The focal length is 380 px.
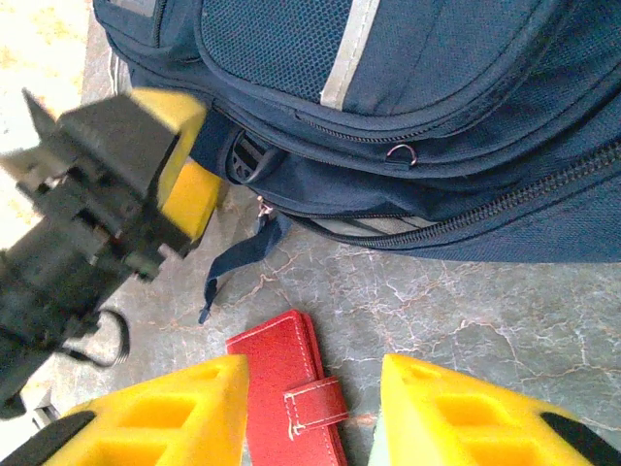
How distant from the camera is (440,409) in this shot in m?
0.069

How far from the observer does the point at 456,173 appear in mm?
125

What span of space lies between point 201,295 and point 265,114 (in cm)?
18.4

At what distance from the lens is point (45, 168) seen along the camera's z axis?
18.1cm

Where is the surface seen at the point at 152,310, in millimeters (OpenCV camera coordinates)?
(-154, 77, 360)

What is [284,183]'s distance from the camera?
200 mm

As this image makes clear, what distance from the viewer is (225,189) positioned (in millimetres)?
295

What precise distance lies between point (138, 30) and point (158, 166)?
0.379ft

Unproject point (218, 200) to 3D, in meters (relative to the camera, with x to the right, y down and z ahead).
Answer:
(-0.076, -0.023, 0.300)

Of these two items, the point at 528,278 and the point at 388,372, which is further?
the point at 528,278

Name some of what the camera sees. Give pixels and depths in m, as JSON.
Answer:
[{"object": "red case", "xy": [282, 369], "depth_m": 0.220}]

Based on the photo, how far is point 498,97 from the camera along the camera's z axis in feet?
0.338

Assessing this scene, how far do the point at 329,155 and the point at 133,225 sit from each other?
0.100 meters

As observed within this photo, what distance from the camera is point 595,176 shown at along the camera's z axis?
0.101 m

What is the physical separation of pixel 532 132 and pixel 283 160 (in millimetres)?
124

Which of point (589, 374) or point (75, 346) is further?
point (75, 346)

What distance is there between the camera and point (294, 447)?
21.0 cm

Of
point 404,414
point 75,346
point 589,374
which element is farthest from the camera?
point 75,346
